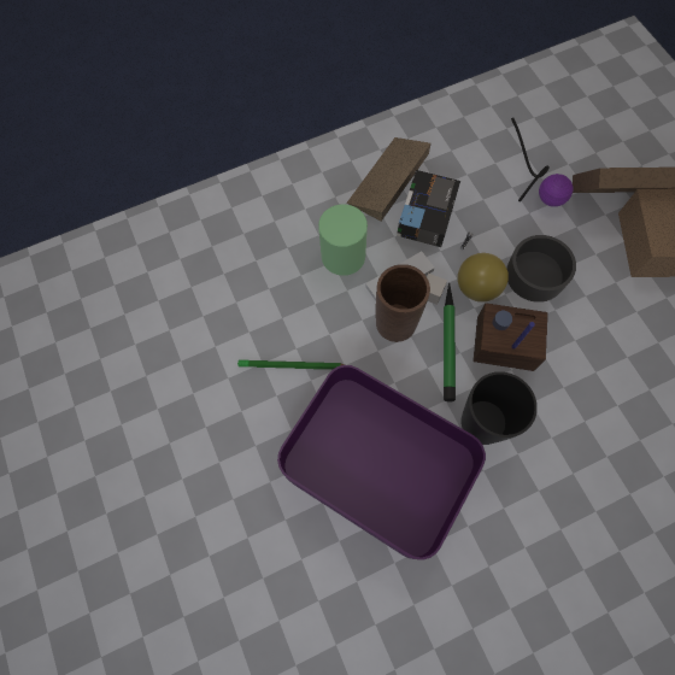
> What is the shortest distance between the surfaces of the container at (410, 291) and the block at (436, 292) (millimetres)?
18
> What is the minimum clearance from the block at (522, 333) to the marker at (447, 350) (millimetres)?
21
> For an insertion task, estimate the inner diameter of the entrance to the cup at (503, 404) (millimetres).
60
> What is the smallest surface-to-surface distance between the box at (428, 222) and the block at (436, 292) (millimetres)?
51
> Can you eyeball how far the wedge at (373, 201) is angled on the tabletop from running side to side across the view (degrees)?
57
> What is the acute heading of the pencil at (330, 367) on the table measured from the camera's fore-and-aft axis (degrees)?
85
